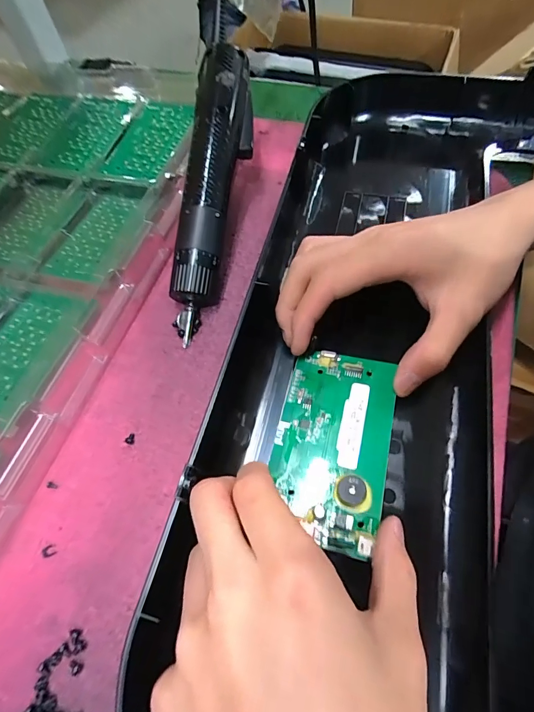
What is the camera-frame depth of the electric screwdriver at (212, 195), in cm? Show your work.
Edge pixels: (229, 44), (186, 347)
True size parallel to the image plane ≈ 22.0 cm
Apparent size = √((229 − 186)² + (347 − 44)²) = 306 px
Focal length ≈ 390 px
Depth = focal length × true size / apparent size = 390 × 22.0 / 306 = 28.0 cm
